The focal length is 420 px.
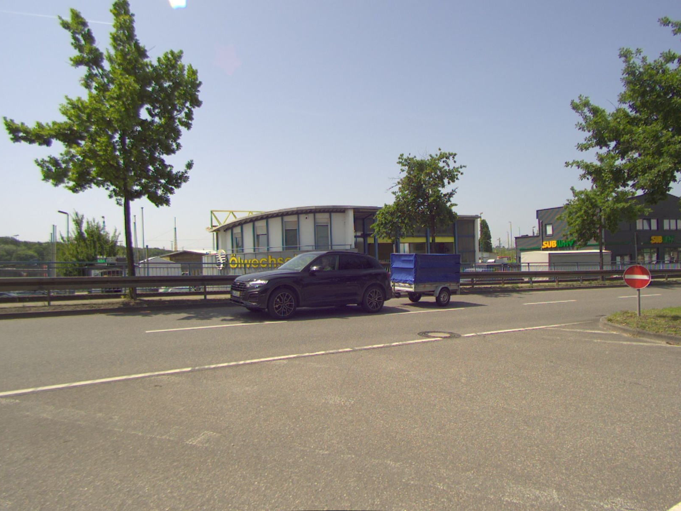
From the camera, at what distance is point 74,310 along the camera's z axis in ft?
33.9

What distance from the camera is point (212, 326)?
338 inches

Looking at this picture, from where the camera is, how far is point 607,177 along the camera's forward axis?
1035 centimetres

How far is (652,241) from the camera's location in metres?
43.5

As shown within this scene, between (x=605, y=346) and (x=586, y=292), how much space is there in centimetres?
1189

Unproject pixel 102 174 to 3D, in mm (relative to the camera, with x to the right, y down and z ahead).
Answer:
(-6569, -2147, 11555)

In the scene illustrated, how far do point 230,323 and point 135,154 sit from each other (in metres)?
5.55

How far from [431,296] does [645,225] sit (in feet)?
131

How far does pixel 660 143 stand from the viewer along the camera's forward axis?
8.34 meters

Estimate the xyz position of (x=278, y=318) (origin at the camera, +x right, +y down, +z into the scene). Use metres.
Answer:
(-1.45, 1.41, 9.80)

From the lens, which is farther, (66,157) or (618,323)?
(66,157)

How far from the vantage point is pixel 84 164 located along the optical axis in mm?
10968

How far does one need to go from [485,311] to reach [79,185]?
12.4m

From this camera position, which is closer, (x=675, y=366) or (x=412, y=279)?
(x=675, y=366)

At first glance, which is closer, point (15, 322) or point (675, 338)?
point (675, 338)

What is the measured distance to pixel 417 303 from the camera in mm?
13405

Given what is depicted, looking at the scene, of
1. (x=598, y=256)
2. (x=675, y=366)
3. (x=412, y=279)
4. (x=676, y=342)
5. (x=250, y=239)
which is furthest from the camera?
(x=250, y=239)

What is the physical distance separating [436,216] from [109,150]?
12.6 metres

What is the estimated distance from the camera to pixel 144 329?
8.19m

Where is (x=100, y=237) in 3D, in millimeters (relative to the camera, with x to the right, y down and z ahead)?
(-17916, -1298, 31231)

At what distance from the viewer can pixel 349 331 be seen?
27.5 feet

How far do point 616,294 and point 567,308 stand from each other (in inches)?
238

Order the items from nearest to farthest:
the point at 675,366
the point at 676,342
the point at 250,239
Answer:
1. the point at 675,366
2. the point at 676,342
3. the point at 250,239
